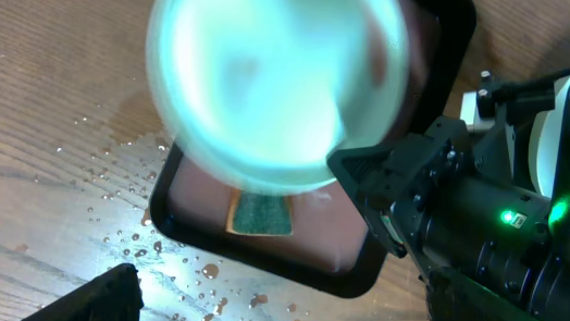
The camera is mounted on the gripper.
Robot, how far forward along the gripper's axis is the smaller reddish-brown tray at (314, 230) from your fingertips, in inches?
7.2
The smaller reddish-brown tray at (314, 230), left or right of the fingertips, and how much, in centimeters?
2.6 to the right
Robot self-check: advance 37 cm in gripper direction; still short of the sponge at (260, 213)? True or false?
false
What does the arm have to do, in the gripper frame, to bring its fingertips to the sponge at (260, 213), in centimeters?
2.0 to the left, 9.4 down, 16.8 forward
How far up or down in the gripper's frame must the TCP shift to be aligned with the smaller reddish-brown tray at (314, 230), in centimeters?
12.1 down
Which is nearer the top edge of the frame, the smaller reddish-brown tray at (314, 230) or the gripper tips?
the smaller reddish-brown tray at (314, 230)
